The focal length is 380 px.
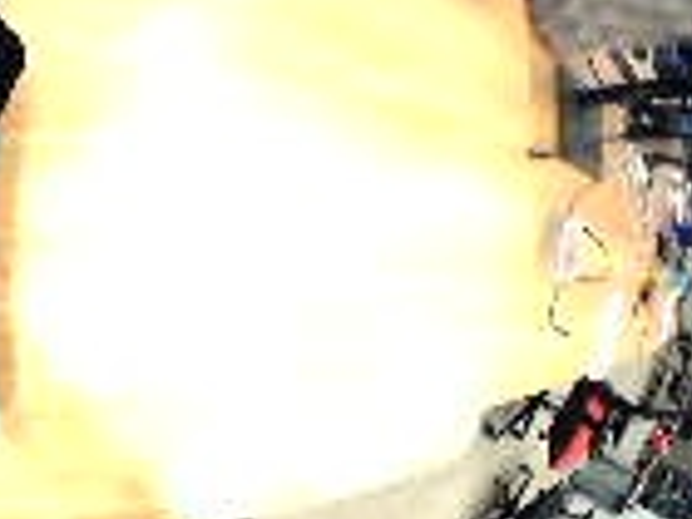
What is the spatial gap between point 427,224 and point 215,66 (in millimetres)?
236

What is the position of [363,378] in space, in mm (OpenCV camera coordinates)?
(20, 112, 362)

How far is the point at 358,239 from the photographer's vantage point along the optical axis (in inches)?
12.94

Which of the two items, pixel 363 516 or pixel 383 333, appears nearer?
pixel 383 333

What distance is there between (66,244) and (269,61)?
192 mm

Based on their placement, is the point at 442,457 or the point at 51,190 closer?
the point at 51,190

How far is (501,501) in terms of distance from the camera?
247.9 cm

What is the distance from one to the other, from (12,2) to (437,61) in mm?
355

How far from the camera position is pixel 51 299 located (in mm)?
190

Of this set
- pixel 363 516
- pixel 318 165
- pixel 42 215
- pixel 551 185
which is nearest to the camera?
pixel 42 215

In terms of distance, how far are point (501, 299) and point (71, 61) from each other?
48.9 cm

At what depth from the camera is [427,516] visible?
6.597 ft

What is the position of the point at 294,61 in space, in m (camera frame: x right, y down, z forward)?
(-0.032, -0.150, 0.273)

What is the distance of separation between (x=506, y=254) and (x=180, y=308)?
0.378 meters

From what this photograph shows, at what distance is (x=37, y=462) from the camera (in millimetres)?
189

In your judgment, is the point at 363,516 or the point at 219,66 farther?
the point at 363,516

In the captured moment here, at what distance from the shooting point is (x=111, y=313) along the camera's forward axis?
8.46 inches

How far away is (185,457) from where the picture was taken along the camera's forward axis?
0.261 m

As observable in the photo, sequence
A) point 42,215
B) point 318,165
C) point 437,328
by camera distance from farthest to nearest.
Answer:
point 437,328, point 318,165, point 42,215

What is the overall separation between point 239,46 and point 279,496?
392 mm

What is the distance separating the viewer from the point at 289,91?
10.77 inches

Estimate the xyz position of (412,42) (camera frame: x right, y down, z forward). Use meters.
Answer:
(0.071, -0.200, 0.340)

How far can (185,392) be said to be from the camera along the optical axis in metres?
0.254
